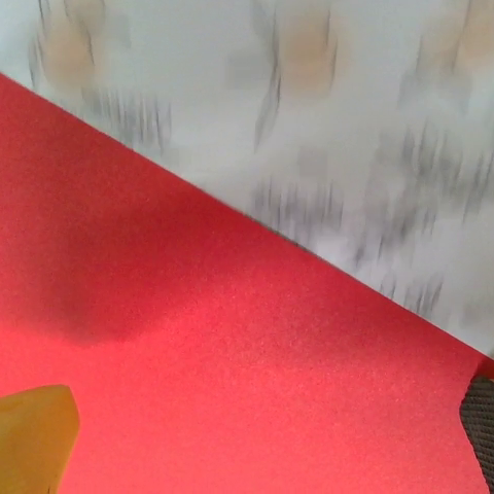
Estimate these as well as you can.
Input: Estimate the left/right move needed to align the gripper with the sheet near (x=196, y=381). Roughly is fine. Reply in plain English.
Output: The horizontal offset in the image from the tool tip to the sheet near (x=196, y=381) is 2 centimeters to the left.
